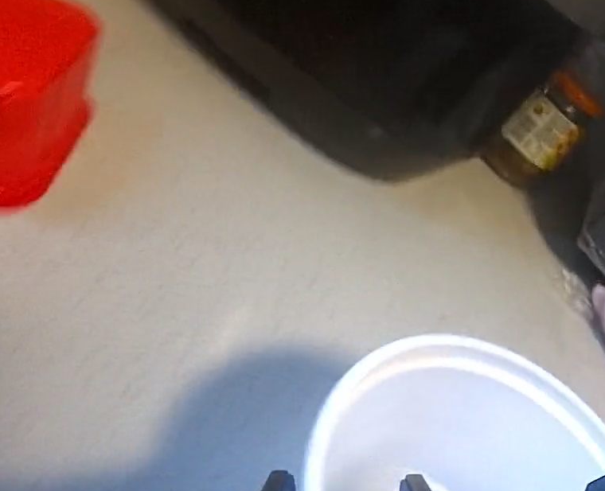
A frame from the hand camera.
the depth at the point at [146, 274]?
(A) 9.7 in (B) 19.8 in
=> A
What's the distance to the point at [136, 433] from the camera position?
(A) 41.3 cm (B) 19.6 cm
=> B
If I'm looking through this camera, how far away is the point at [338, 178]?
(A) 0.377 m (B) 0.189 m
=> A
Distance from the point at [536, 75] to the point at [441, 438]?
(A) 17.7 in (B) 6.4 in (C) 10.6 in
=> C
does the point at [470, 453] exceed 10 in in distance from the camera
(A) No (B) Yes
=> A
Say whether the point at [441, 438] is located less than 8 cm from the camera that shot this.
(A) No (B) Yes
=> A
